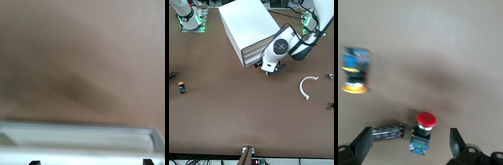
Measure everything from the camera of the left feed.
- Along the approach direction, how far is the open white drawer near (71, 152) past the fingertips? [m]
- I'd say 0.048 m.
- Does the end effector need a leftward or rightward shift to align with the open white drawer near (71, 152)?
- Left, judging by the image.
